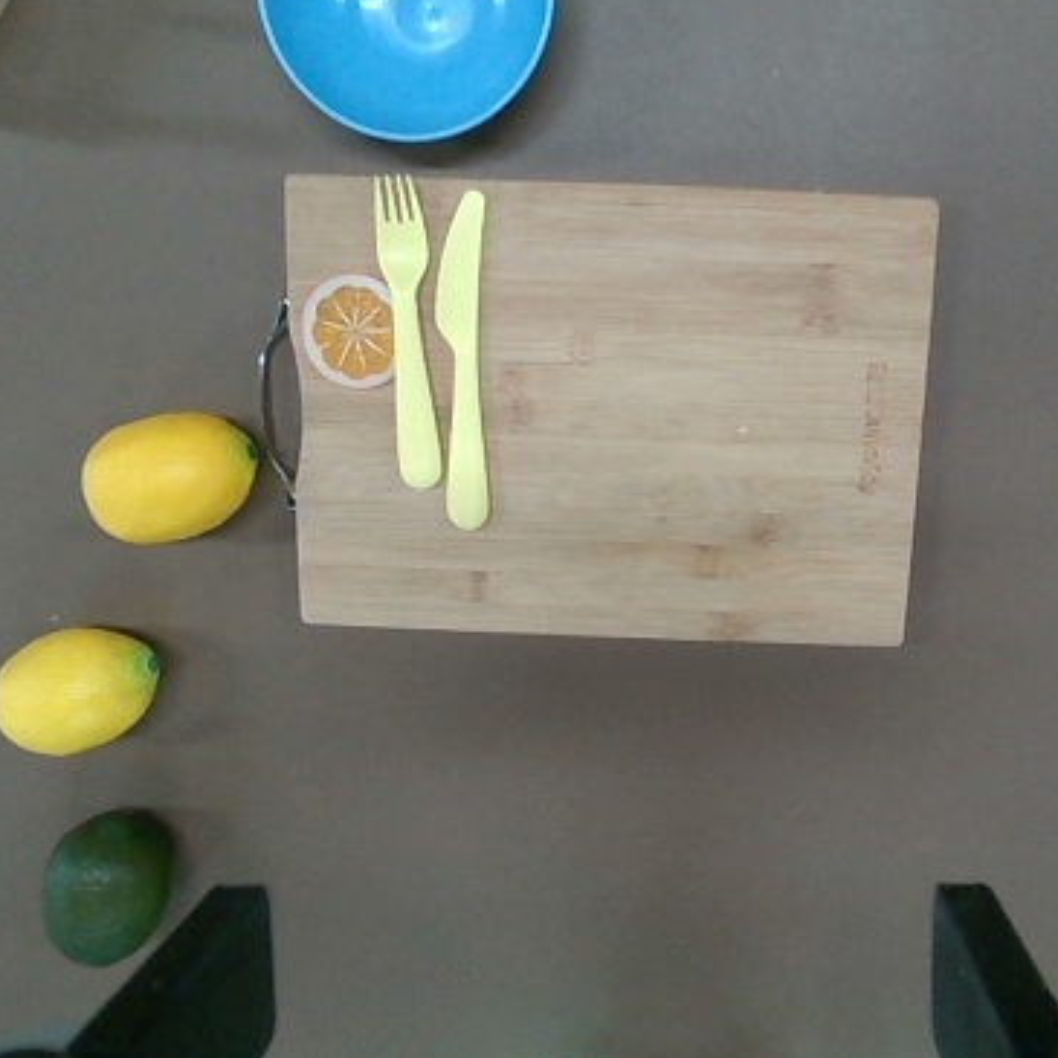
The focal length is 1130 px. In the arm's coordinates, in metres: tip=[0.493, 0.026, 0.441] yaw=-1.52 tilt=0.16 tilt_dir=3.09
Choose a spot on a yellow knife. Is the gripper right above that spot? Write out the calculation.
Yellow knife: at (456, 291)
Spot straight below the gripper: (669, 398)
Offset right in the image ≈ -0.106 m
Offset up in the image ≈ 0.057 m
Image right, in the arm's axes = (cos(yaw), sin(yaw)) = (cos(-1.52), sin(-1.52)) = (0.051, -0.999)
Image up, in the arm's axes = (-sin(yaw), cos(yaw)) = (0.999, 0.051)
Move = offset right × image right + offset up × image up = -0.106 × (0.051, -0.999) + 0.057 × (0.999, 0.051) = (0.052, 0.109) m
Target = tip + move = (0.493, 0.026) + (0.052, 0.109) = (0.545, 0.135) m
Length of the move = √(0.052² + 0.109²) = 0.121 m
Lined up (within 0.02 m)? 0.121 ≥ 0.02, so no
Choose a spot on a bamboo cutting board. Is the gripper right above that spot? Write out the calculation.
Bamboo cutting board: at (702, 355)
Spot straight below the gripper: (669, 398)
Offset right in the image ≈ 0.018 m
Offset up in the image ≈ 0.022 m
Image right, in the arm's axes = (cos(yaw), sin(yaw)) = (cos(-1.52), sin(-1.52)) = (0.051, -0.999)
Image up, in the arm's axes = (-sin(yaw), cos(yaw)) = (0.999, 0.051)
Move = offset right × image right + offset up × image up = 0.018 × (0.051, -0.999) + 0.022 × (0.999, 0.051) = (0.023, -0.017) m
Target = tip + move = (0.493, 0.026) + (0.023, -0.017) = (0.516, 0.009) m
Length of the move = √(0.023² + (-0.017)²) = 0.029 m
Lined up (within 0.02 m)? 0.029 ≥ 0.02, so no
